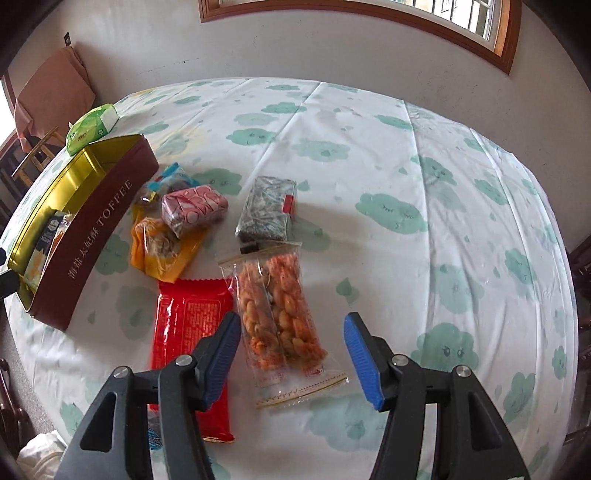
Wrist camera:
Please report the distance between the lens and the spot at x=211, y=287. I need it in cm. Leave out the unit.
14.7

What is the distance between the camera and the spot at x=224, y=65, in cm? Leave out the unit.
89.0

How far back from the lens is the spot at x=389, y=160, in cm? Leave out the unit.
23.6

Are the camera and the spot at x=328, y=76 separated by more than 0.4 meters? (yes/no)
Yes

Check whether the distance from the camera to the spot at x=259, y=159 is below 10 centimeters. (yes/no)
No

